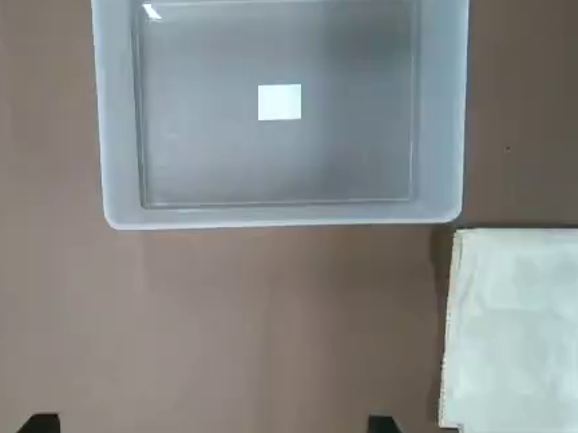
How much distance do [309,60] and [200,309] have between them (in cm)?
29.4

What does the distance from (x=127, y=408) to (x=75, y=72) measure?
0.379 m

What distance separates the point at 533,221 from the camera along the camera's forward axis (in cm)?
59.2

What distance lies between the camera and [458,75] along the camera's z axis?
18.97 inches

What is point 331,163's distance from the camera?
57.4cm

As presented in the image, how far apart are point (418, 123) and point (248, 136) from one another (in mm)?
182

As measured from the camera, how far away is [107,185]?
1.514 ft

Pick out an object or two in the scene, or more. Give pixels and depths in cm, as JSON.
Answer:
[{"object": "box", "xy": [118, 103], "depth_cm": 49.4}, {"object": "tablecloth", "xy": [557, 330], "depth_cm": 58.8}]

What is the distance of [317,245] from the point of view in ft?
1.892

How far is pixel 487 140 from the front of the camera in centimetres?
58.2

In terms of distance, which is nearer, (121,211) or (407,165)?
(121,211)

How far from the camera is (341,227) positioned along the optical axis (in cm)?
57.7

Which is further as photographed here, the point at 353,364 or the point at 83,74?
the point at 353,364

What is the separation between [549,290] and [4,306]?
606 mm

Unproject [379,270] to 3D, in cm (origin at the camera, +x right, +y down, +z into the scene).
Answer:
(9.9, 6.1, 58.4)

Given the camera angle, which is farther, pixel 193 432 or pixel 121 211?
pixel 193 432

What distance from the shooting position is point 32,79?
1.779ft

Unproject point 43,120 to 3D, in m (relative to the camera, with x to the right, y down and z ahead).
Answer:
(-0.264, -0.103, 0.546)
